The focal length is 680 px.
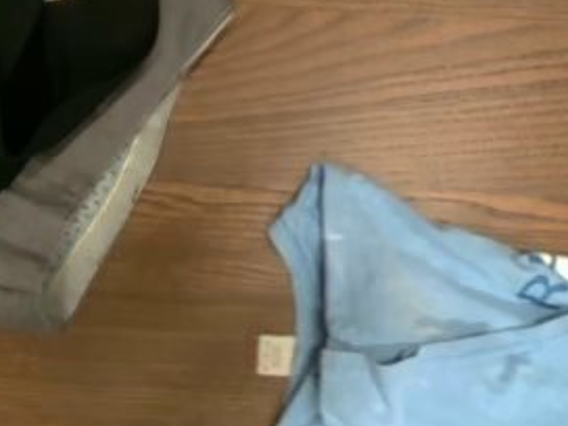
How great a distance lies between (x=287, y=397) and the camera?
17.72 inches

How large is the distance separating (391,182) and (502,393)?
0.499 ft

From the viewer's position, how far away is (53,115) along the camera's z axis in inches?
13.45

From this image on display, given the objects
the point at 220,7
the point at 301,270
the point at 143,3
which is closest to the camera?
the point at 143,3

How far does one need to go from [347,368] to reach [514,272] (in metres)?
0.127

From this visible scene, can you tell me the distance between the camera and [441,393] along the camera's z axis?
1.379 ft

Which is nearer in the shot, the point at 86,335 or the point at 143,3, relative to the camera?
the point at 143,3

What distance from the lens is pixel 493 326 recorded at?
435 mm

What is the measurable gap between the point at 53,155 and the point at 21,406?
17.9cm

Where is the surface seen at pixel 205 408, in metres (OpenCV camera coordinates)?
(-0.051, 0.128, 0.450)

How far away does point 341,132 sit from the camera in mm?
455

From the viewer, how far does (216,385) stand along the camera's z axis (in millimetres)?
450

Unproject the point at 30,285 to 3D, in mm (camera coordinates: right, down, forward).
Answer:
(-133, 38, 364)

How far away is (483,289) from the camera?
43.9 centimetres

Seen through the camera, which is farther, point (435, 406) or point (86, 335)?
point (86, 335)

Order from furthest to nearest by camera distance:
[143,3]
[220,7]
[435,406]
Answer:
[435,406], [220,7], [143,3]

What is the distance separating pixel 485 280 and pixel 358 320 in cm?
8.8

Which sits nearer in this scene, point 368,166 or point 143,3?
point 143,3

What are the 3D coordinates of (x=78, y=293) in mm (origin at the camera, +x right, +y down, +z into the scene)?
(-126, 49, 423)

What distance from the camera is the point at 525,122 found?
17.93 inches

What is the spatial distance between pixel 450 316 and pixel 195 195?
184 mm

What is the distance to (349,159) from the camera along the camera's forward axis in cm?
45.5
